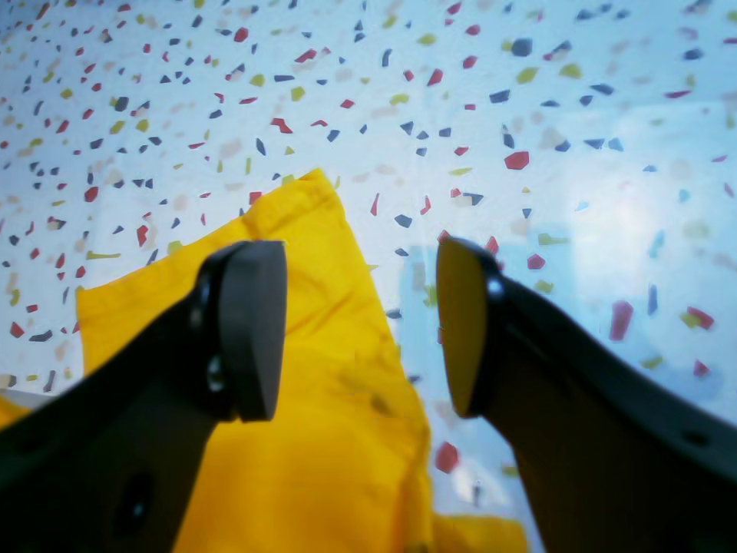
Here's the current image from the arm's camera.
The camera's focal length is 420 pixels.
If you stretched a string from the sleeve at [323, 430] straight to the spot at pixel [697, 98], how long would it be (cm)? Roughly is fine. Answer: 30 centimetres
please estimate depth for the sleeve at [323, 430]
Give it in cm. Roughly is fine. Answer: 24 centimetres
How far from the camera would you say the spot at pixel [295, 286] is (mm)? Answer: 265 millimetres
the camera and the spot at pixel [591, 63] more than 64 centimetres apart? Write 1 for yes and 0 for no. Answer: 0
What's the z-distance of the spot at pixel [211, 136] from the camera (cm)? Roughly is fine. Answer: 31 centimetres
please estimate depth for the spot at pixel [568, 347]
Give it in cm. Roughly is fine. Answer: 7 centimetres
